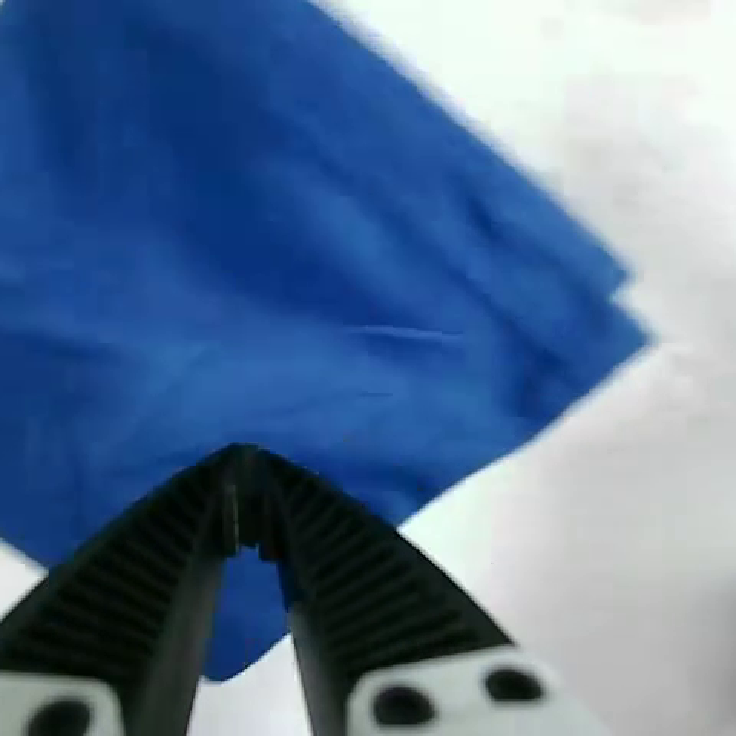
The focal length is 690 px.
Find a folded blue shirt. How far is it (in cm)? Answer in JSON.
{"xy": [233, 261], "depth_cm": 18.6}
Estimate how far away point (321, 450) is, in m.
0.204
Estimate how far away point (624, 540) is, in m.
0.217
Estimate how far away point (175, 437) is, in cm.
20.3
